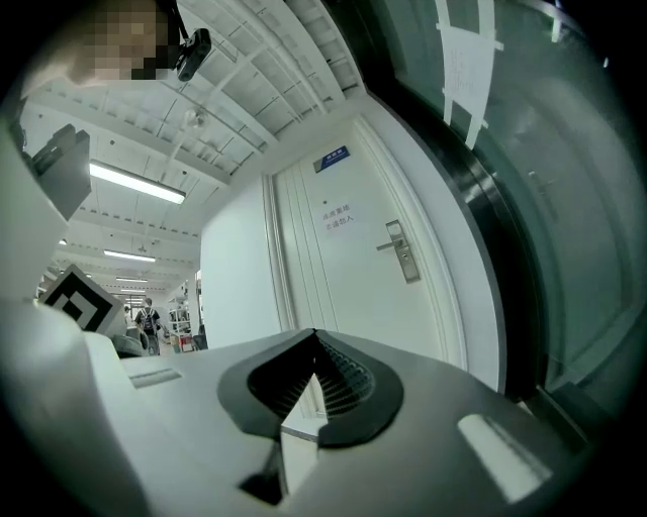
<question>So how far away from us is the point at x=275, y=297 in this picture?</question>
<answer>It's about 106.6 cm away.</answer>
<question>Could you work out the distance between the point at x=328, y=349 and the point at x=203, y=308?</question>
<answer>Just about 242.1 cm.</answer>
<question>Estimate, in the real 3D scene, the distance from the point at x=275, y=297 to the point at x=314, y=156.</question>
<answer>I get 116.6 cm.</answer>
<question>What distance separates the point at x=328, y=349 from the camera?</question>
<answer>About 8.5 cm from the camera.</answer>
